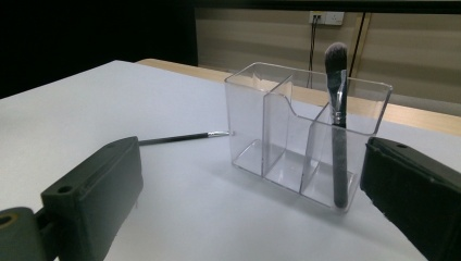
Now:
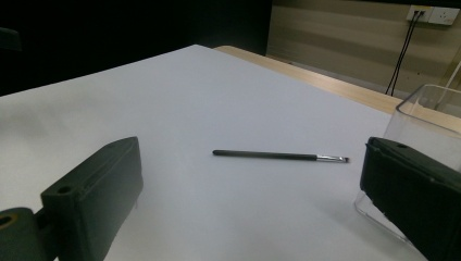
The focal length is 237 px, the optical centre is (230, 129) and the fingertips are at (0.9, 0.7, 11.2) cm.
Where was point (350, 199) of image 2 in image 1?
[228, 159]
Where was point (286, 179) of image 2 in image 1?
[181, 155]
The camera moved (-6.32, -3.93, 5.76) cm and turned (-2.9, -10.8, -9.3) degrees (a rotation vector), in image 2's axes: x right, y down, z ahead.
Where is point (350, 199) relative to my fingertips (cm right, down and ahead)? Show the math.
Match in image 1: (228, 159)
Lens distortion: small
With the camera's turn undone = (228, 159) rotated by (2.9, 10.8, 9.3) degrees = (269, 150)
Disparity in x = 269 - 350 = -81 px
Pixels from centre = 269 - 230 = 39 px
Depth = (focal length * move right - pixels from centre * move ahead) / disparity = (237 * (-6.32) - 39 * 5.76) / (-81) = (-1497.84 - 224.64) / (-81) = -1722.48 / (-81) = 21.3 cm
Right of the camera: about 11.0 cm
Down from the camera: about 6.3 cm
From the fingertips = (right, down, depth) - fingertips = (11.0, 6.3, 21.3) - (0.9, 0.7, 11.2) = (10.1, 5.6, 10.1) cm
Between the fingers? no
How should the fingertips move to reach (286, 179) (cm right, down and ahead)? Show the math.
Match in image 1: (181, 155)
Lens distortion: small
With the camera's turn undone = (181, 155) rotated by (2.9, 10.8, 9.3) degrees = (224, 138)
Disparity in x = 224 - 286 = -62 px
Pixels from centre = 224 - 230 = -6 px
Depth = (focal length * move right - pixels from centre * move ahead) / disparity = (237 * (-6.32) - (-6) * 5.76) / (-62) = (-1497.84 - (-34.56)) / (-62) = -1463.28 / (-62) = 23.6 cm
Right of the camera = (x - centre x) * depth / focal length = (286 - 230) * 23.6 / 237 = 5.6 cm
Down from the camera = (y - centre y) * depth / focal length = (179 - 129) * 23.6 / 237 = 5.0 cm
From the fingertips = (right, down, depth) - fingertips = (5.6, 5.0, 23.6) - (0.9, 0.7, 11.2) = (4.7, 4.3, 12.4) cm
Between the fingers? no
